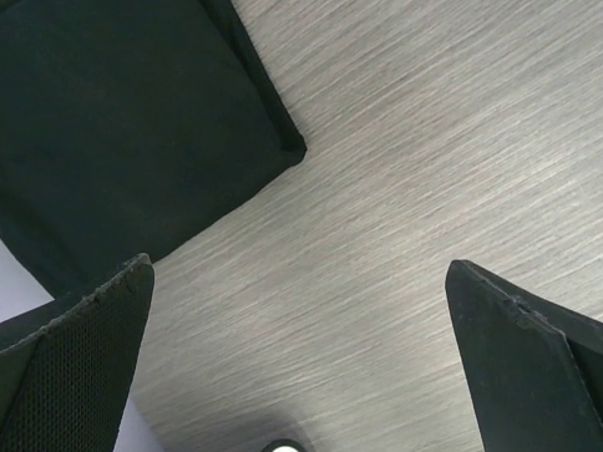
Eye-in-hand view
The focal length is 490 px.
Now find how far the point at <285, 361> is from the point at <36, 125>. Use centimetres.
26.6cm
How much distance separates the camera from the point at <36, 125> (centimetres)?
37.3cm
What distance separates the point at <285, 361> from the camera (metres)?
0.395m
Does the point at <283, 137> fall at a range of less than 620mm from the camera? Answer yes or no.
yes
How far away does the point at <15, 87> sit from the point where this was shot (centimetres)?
37.0cm
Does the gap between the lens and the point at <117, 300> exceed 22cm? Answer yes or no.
no
